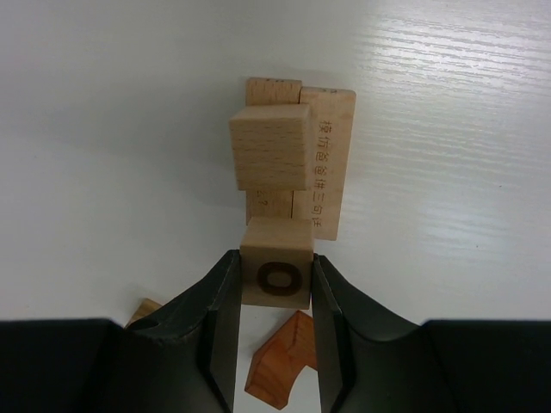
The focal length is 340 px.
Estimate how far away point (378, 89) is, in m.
0.156
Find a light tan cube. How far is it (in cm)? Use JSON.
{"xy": [276, 244], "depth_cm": 13.0}
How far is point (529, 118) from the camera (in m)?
0.152
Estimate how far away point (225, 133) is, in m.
0.176
